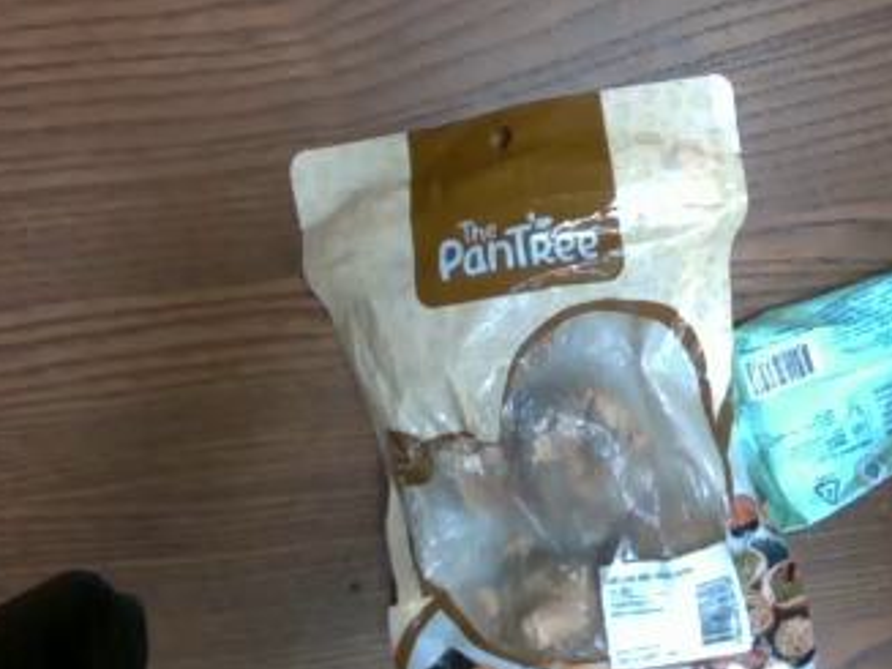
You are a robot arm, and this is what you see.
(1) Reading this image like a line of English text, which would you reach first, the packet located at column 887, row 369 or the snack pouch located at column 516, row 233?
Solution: The snack pouch.
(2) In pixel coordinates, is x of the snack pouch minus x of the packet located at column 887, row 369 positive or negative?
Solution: Negative.
